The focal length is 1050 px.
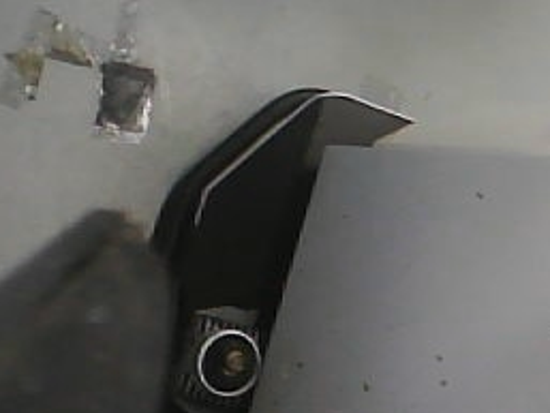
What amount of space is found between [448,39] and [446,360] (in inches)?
21.24

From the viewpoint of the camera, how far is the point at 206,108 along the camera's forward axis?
41.06 inches

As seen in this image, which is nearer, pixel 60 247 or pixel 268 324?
pixel 60 247

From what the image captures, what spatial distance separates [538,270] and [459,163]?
12.5 centimetres

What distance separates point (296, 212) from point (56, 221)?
0.224 m

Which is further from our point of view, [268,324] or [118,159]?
[118,159]

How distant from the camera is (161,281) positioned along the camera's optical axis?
0.134 meters

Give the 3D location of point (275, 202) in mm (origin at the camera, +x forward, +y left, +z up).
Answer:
(941, 0, 4)

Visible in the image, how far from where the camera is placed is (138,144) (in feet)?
3.363

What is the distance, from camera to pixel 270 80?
106.2 centimetres

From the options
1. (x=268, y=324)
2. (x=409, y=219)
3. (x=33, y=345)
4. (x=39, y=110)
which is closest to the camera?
(x=33, y=345)

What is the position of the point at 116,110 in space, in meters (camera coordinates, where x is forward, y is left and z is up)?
(1.023, 0.148, 0.092)

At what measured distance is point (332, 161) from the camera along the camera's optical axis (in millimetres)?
880

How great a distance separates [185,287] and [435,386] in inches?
12.86

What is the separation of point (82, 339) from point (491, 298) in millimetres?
556

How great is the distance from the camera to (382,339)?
2.390ft

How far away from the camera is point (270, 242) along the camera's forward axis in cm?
92.9

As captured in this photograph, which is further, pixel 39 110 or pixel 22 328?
pixel 39 110

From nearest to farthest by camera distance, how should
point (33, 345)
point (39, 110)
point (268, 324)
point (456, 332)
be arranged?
point (33, 345)
point (456, 332)
point (268, 324)
point (39, 110)

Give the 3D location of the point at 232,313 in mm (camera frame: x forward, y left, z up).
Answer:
(906, 34, -87)

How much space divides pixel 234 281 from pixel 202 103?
0.204 m

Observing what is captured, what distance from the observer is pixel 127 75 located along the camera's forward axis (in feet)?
3.373

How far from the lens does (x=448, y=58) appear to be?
43.99 inches
